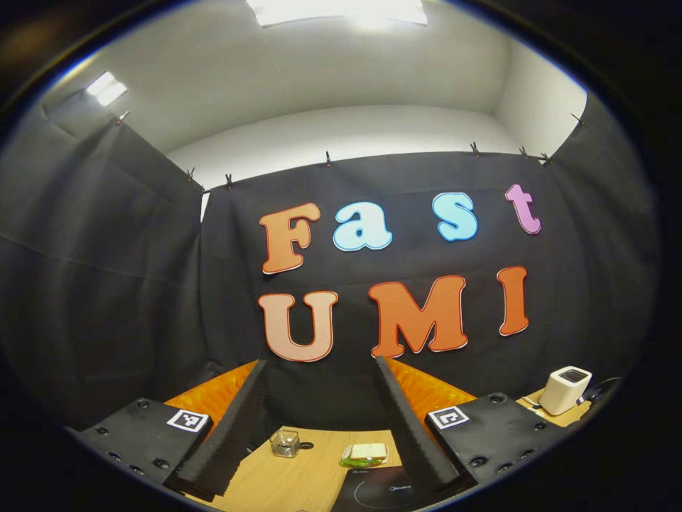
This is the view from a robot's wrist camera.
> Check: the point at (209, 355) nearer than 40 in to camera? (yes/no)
Yes
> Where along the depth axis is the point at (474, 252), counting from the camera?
Roughly 30.6 in
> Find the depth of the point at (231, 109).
Roughly 71.1 in
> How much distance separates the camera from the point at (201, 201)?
Roughly 43.0 in
